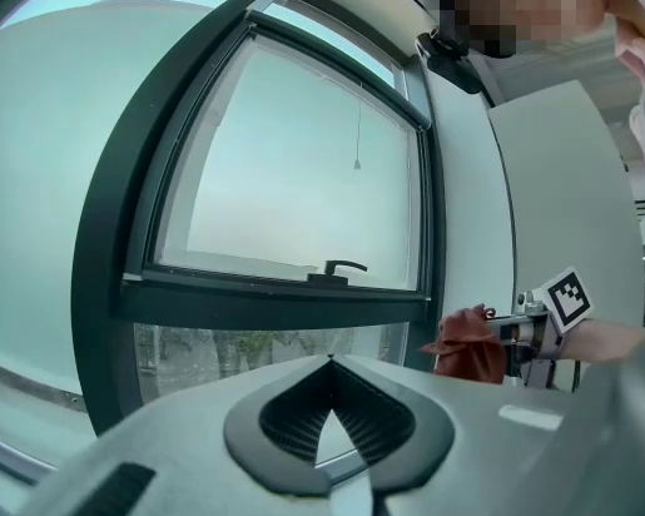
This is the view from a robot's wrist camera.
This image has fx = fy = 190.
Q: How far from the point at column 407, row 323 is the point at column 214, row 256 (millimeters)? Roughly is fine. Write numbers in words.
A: seven hundred ten millimetres
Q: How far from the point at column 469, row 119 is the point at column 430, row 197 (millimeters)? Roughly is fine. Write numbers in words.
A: four hundred forty millimetres
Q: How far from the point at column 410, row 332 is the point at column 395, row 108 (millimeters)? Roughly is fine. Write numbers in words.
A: nine hundred thirty-eight millimetres
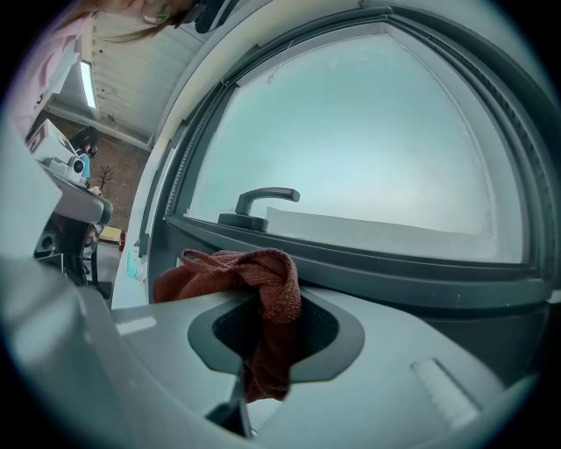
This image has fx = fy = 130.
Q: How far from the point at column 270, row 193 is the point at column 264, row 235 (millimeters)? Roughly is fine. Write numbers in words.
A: sixty-one millimetres
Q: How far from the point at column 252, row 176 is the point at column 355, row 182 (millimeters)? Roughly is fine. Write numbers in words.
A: two hundred nine millimetres
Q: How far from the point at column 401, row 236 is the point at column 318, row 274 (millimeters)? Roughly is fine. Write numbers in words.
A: one hundred eighteen millimetres
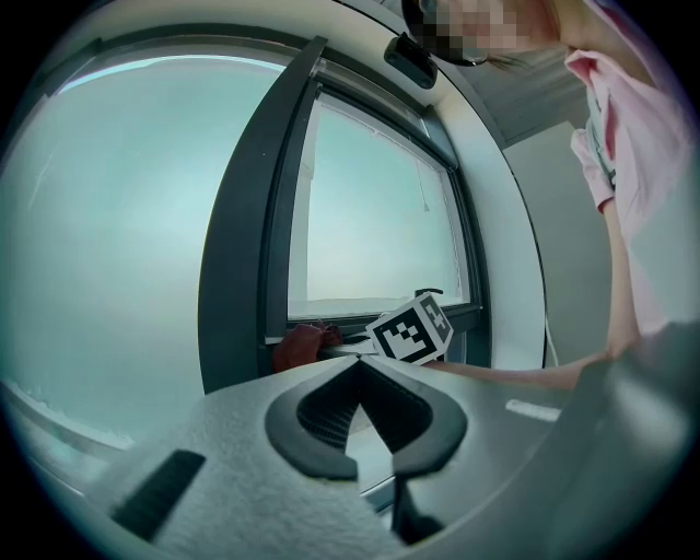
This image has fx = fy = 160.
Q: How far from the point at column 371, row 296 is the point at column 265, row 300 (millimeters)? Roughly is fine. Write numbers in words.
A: two hundred seventy-one millimetres
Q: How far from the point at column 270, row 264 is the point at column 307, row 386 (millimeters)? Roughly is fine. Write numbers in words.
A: two hundred fourteen millimetres
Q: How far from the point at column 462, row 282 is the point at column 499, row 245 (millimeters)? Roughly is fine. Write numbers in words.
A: two hundred seventy-five millimetres
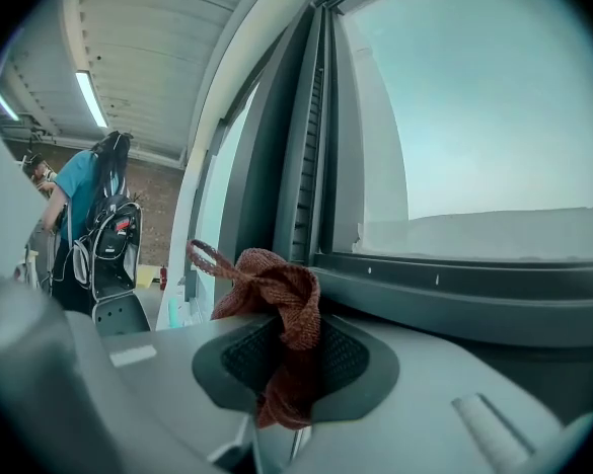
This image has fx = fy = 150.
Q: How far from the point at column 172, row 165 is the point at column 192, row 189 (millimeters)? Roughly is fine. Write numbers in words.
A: one thousand two hundred thirty-one millimetres
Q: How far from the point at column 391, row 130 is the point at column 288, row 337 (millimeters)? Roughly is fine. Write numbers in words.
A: two hundred twenty-six millimetres
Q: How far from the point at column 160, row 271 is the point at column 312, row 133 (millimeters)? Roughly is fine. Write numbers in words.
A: three thousand six hundred eighty-five millimetres
